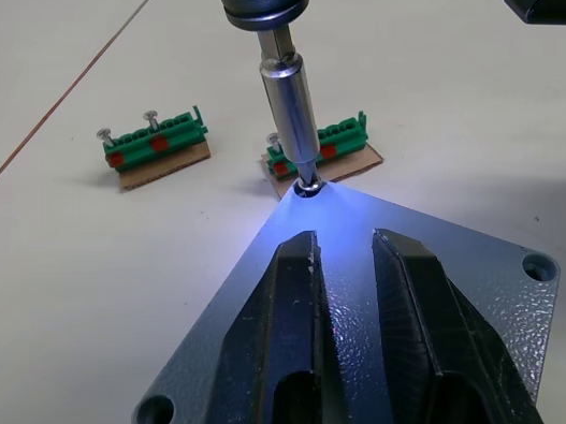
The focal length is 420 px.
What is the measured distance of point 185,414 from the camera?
8.9cm

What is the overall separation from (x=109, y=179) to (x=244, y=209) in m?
0.074

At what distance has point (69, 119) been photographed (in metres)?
0.251

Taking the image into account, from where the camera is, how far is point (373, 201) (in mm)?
120

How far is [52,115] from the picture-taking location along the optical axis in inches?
10.02

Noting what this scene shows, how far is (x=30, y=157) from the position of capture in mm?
233

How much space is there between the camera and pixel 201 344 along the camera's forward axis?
9.8cm

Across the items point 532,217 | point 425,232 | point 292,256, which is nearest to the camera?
point 292,256

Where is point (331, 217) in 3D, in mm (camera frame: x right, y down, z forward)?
(14, 1, 117)

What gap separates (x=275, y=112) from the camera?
102mm

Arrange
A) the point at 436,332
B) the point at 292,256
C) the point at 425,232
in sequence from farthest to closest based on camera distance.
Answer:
1. the point at 425,232
2. the point at 292,256
3. the point at 436,332

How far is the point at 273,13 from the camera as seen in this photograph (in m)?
0.077

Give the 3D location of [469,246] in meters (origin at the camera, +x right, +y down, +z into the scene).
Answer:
(0.048, 0.009, 0.107)

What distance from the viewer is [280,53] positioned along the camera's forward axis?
0.287 feet

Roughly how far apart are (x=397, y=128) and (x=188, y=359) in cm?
16.5

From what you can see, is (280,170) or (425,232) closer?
(425,232)

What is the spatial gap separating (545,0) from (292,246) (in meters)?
0.081

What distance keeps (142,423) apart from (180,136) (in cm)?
14.4

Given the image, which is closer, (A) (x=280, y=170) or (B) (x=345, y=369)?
(B) (x=345, y=369)

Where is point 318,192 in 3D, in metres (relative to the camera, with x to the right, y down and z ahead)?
(0.011, -0.006, 0.124)

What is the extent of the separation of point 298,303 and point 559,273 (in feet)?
0.229

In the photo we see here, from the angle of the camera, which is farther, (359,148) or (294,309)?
(359,148)

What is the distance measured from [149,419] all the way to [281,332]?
0.152 ft
